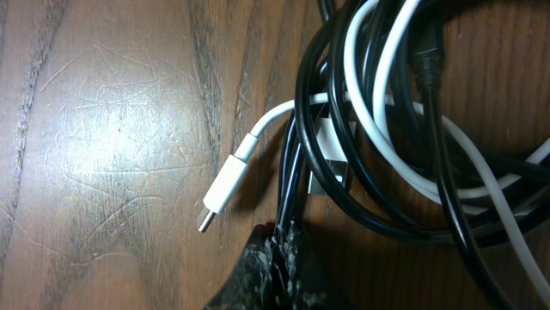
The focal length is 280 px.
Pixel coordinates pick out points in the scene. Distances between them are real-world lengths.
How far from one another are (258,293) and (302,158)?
0.046 metres

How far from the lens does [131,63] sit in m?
0.098

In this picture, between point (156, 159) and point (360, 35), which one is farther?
point (156, 159)

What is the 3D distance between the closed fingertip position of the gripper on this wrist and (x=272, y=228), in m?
0.009

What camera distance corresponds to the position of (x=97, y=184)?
0.333 ft

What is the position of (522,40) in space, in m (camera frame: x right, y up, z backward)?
(0.082, 0.037, -0.091)

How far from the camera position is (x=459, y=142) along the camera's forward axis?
81 mm

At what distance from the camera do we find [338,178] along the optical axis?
92 mm

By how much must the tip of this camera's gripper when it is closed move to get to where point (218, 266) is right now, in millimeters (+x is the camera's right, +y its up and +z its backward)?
(-19, -6, -6)

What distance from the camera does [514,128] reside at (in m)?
0.093

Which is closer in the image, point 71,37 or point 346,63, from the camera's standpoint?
point 346,63

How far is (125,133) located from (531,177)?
131 millimetres

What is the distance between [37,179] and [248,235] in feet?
0.267

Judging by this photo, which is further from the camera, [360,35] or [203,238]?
[203,238]

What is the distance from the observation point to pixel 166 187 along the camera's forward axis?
3.94 inches

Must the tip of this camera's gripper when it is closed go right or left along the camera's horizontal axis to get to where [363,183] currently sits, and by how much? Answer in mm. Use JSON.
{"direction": "right", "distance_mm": 28}

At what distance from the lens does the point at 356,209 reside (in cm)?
8.4

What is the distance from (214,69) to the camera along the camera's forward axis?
0.097 m

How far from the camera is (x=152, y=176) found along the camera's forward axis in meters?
0.100

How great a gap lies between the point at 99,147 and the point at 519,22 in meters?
0.150

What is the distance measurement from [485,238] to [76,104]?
0.144 m

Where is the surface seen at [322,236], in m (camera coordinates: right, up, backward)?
(0.018, -0.029, -0.098)

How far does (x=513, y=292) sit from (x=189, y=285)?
113 millimetres

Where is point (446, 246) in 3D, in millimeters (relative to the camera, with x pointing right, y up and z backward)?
(60, -32, -96)
